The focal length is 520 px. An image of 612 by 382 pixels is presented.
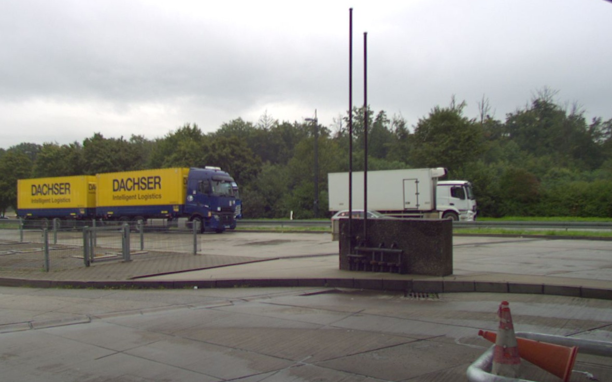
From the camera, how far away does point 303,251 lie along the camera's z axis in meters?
17.6

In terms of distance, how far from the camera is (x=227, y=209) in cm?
3077

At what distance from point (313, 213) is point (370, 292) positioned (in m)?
37.9

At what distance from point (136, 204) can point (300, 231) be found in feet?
35.6

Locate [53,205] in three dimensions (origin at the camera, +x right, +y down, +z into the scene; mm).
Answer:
(-18596, 1010, 36044)

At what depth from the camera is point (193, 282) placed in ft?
30.5

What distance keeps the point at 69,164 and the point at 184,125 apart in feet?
49.2

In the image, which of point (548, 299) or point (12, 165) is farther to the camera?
point (12, 165)

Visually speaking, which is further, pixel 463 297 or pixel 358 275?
pixel 358 275

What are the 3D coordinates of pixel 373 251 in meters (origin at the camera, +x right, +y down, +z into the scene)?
(1.30, 1.16, 10.43)

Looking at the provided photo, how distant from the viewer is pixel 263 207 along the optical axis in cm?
5065

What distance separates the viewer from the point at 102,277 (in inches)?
392

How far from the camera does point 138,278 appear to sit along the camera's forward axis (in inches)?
375

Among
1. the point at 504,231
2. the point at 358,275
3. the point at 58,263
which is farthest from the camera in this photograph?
the point at 504,231

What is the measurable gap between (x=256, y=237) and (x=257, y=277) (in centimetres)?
1703

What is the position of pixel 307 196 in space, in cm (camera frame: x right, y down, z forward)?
(0, 53, 4732)

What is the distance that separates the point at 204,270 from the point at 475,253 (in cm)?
926

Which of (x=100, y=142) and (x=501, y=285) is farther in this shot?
(x=100, y=142)

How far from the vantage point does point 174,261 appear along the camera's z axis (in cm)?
1260

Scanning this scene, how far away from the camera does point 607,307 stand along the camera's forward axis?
25.9 ft

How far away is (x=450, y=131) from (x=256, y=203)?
60.5 ft

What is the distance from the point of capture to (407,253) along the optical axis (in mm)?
10207

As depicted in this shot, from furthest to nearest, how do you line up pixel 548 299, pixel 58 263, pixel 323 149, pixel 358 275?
1. pixel 323 149
2. pixel 58 263
3. pixel 358 275
4. pixel 548 299
